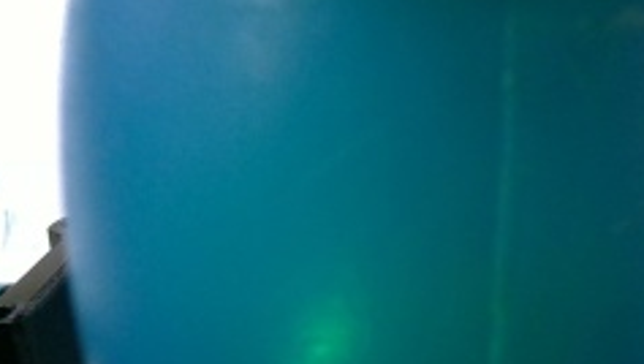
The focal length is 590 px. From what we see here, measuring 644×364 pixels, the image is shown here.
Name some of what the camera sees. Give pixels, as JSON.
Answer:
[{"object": "blue bottle", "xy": [433, 237]}]

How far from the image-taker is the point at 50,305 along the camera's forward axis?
0.07 meters

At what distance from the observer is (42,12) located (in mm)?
247

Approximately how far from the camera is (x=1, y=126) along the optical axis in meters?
0.22

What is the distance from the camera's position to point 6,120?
0.22 metres

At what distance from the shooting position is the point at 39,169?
0.705 feet

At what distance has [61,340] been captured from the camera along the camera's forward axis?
7.4 centimetres

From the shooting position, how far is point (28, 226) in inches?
8.04
